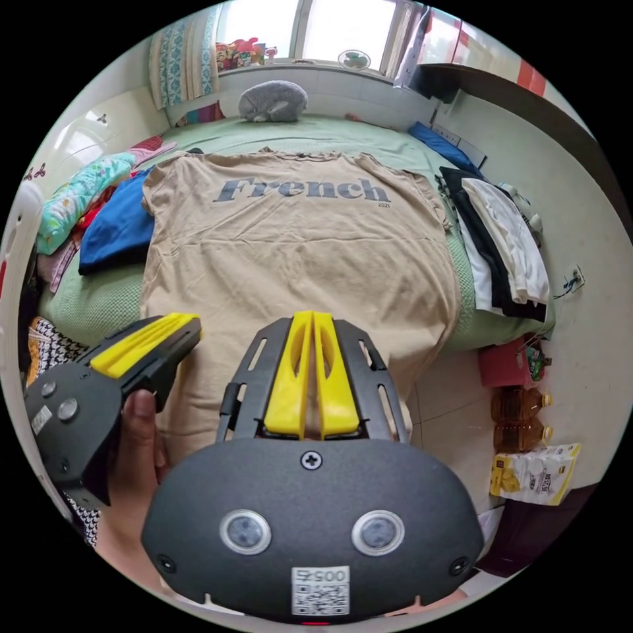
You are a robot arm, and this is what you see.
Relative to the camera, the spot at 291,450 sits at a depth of 1.8 in.
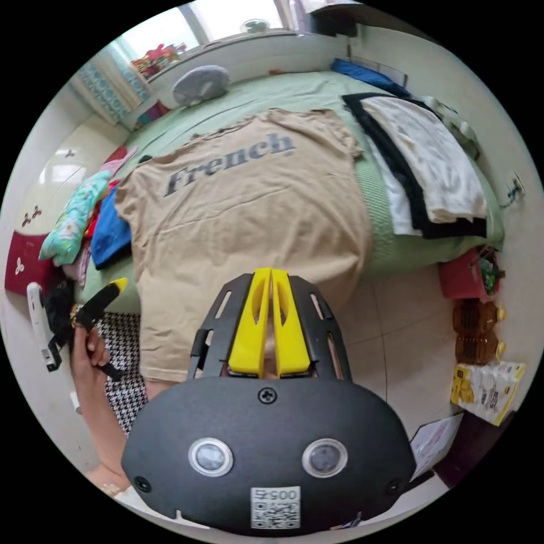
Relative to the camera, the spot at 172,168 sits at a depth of 15.1 in.
